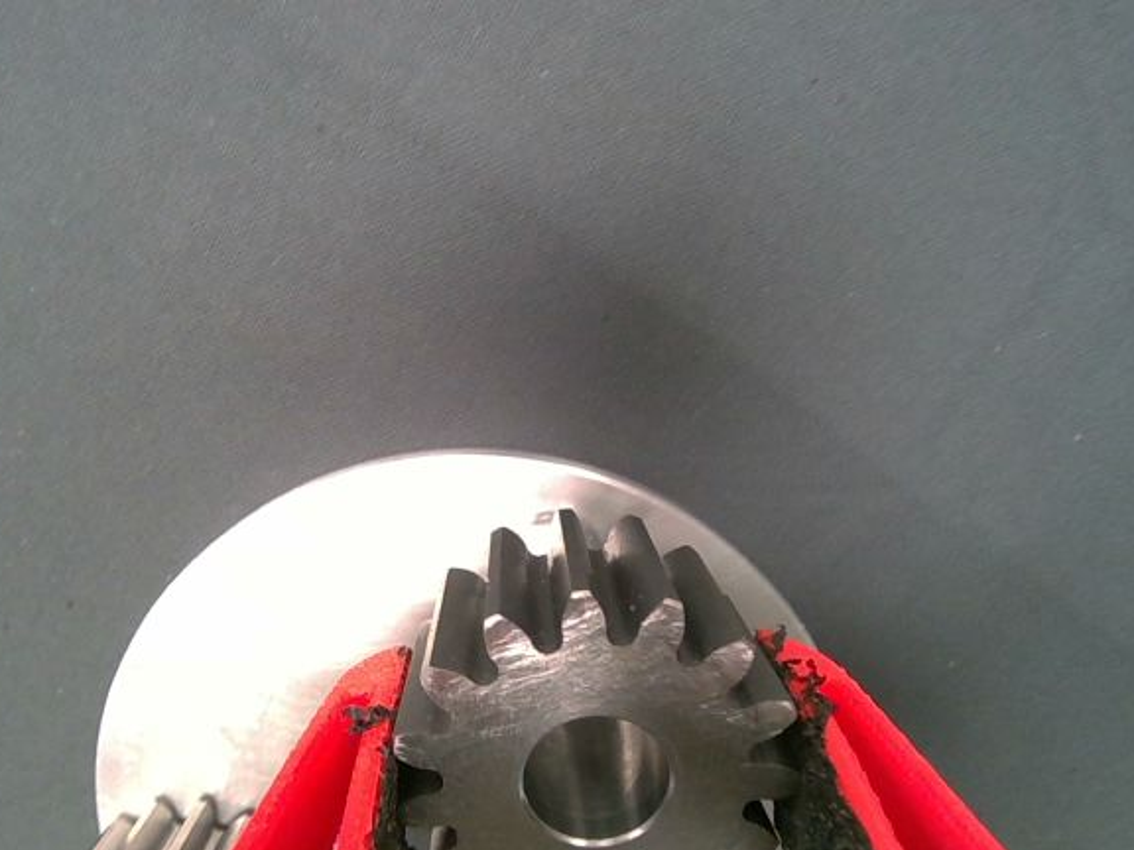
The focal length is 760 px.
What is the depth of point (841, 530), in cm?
13.6
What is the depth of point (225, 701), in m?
0.131
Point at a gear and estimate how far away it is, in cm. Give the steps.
Position in the image: (605, 709)
Edge pixels: (418, 679), (794, 782)
Apparent size = sqrt((794 - 418)^2 + (782 - 679)^2) = 390 px
Real size: about 4.0 cm
Distance = focal length * real size / apparent size = 760 * 4.0 / 390 = 7.8 cm
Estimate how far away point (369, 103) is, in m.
0.117
